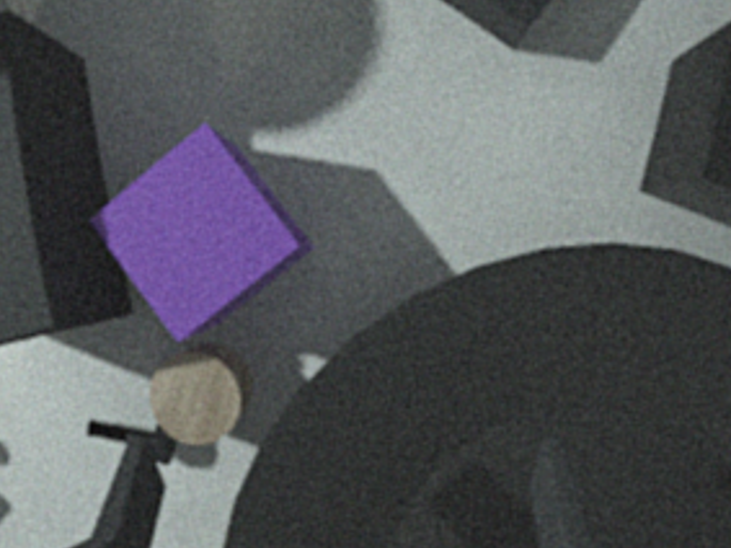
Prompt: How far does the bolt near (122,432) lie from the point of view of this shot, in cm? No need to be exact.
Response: 21 centimeters

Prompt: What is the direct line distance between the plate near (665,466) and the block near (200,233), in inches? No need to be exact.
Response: 6 inches

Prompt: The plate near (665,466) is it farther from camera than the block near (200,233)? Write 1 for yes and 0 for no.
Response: 1

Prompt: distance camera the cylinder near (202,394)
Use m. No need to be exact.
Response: 0.20 meters

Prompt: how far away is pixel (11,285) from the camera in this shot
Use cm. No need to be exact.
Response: 16 centimeters

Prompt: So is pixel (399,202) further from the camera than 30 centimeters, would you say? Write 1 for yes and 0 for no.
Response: 0

